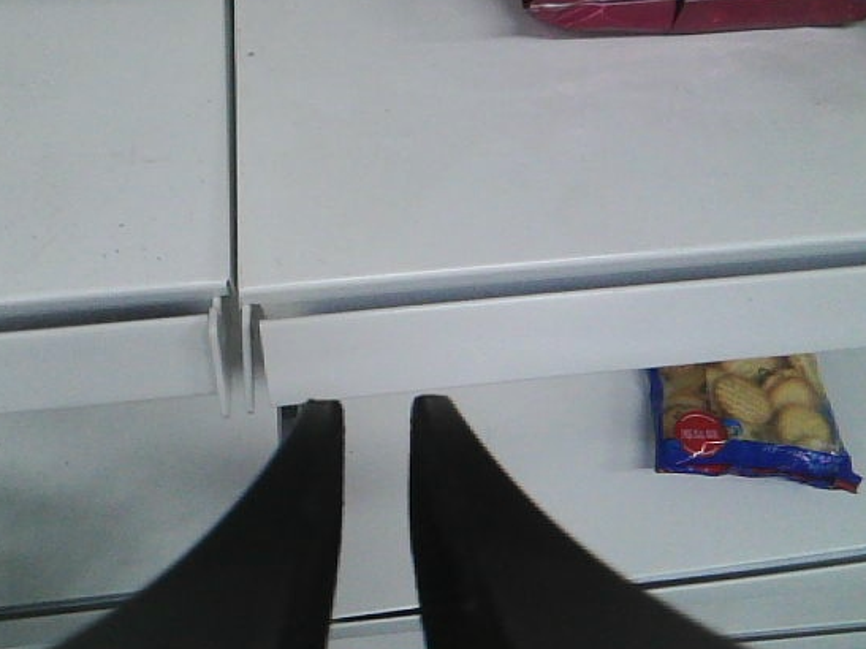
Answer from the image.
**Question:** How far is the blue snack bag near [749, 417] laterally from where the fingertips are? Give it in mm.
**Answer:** Right 234 mm.

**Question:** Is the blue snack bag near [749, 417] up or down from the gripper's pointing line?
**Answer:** Down.

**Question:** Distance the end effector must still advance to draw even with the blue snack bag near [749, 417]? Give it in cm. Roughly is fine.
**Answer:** Approximately 31 cm.

